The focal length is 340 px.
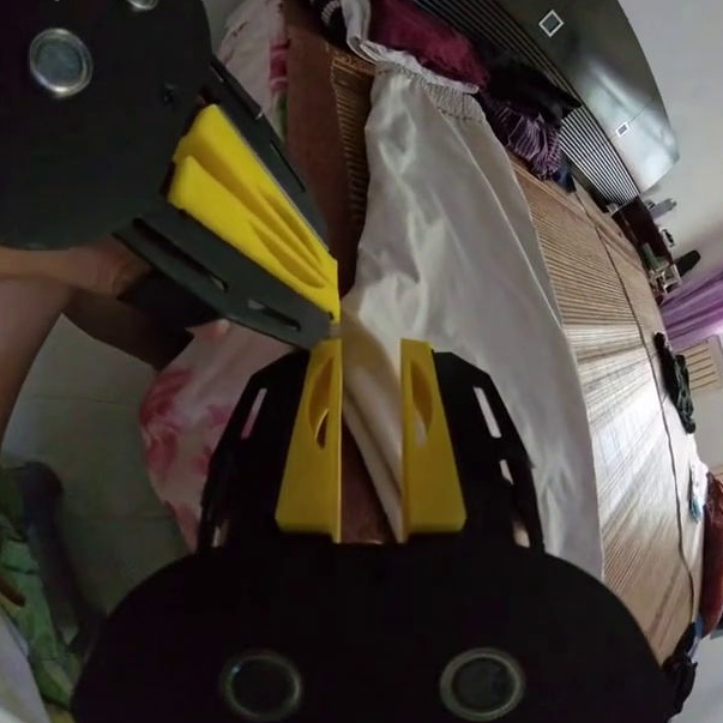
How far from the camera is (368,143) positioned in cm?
53.1

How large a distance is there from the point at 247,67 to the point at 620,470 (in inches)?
64.26

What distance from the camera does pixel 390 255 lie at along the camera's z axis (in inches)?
18.98

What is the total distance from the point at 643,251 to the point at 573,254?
313.1 cm

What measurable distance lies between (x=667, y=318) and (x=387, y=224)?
770.3 cm

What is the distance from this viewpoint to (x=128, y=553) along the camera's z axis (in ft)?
3.308

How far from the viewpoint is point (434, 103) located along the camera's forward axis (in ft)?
2.171

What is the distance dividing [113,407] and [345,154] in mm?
1259

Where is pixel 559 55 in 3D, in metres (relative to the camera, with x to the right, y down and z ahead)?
(1.250, -1.832, 1.317)

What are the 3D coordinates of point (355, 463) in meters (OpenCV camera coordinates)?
(-0.007, 0.123, 0.405)

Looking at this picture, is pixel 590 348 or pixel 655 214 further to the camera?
pixel 655 214

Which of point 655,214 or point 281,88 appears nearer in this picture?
point 281,88

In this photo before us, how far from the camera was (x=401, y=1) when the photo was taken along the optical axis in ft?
2.178

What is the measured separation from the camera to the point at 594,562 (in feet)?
1.990

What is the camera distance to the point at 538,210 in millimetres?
1112

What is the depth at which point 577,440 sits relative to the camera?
0.655 m

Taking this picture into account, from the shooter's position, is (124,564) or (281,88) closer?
(281,88)

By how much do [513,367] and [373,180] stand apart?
1.391 ft

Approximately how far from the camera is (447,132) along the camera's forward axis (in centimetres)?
66.2

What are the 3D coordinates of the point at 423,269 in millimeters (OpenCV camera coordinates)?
(100, -145, 522)

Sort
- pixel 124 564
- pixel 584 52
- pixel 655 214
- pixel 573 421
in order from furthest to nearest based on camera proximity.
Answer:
pixel 655 214 → pixel 584 52 → pixel 124 564 → pixel 573 421

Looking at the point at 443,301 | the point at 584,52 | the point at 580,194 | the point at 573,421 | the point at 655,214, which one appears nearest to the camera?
the point at 443,301

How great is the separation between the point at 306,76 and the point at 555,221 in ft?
3.720
